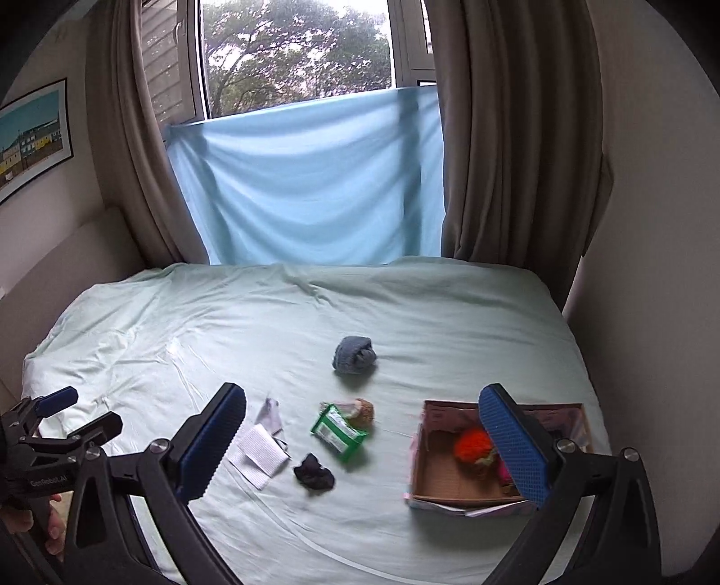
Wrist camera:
Q: how far the surface at (x=206, y=178) from the surface at (x=180, y=166)
1) 183 millimetres 2) 372 millimetres
A: 1)
Q: how far the surface at (x=489, y=504) from the surface at (x=298, y=188)
1) 3354 millimetres 2) 1967 millimetres 3) 677 millimetres 4) 1154 millimetres
A: 4)
Q: how far the surface at (x=262, y=323) from the surface at (x=403, y=467)
1) 1501 millimetres 2) 554 millimetres 3) 337 millimetres 4) 912 millimetres
A: 2)
Q: how far away is the surface at (x=180, y=166) from the camera in this shot
1) 1001 millimetres 2) 563 millimetres
A: 1)
